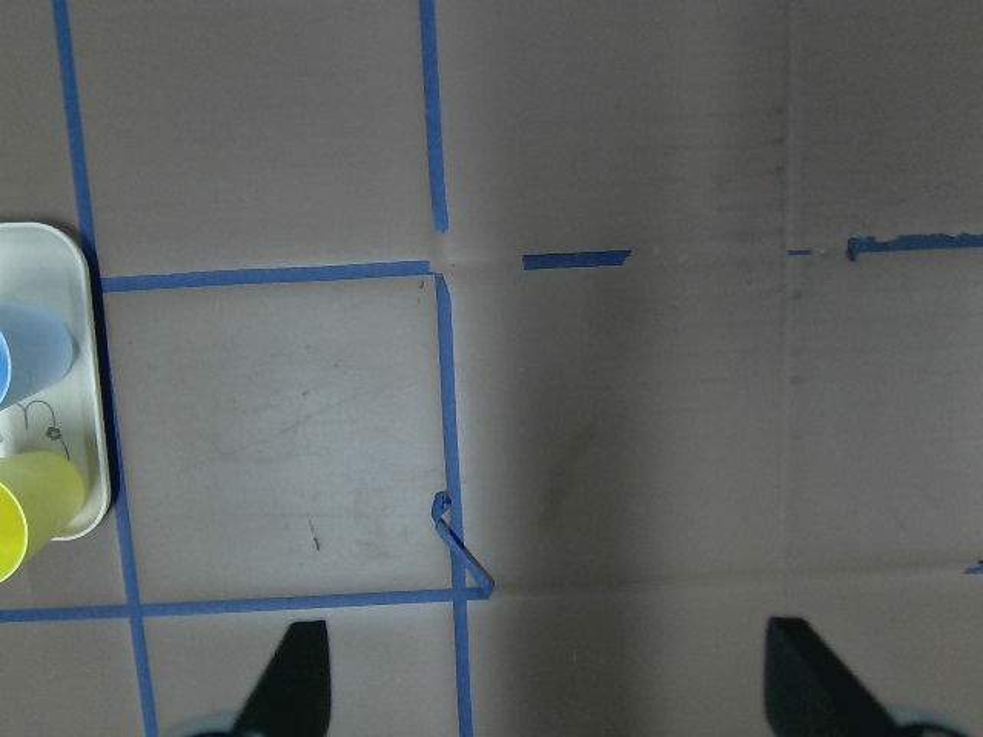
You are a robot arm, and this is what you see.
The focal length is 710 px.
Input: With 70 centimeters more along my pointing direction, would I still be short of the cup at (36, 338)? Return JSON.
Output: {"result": false}
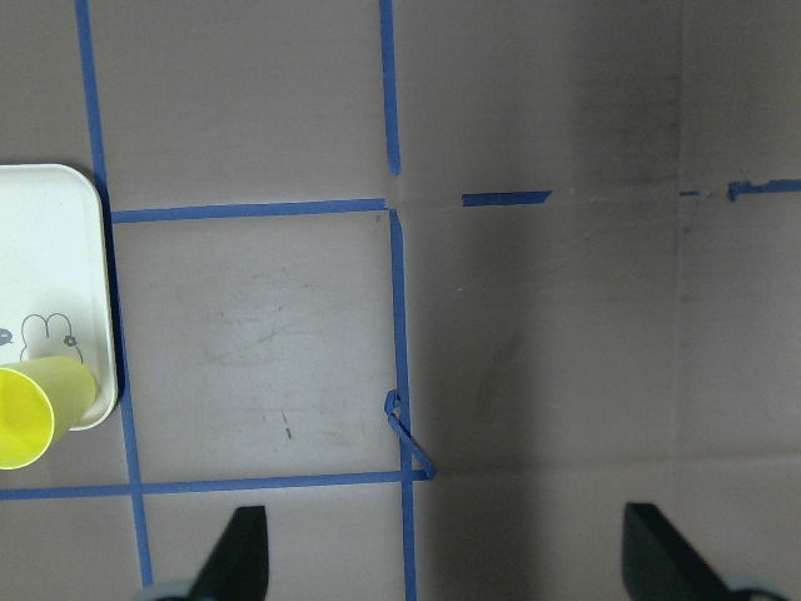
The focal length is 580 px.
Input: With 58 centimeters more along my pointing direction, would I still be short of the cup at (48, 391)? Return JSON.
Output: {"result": false}
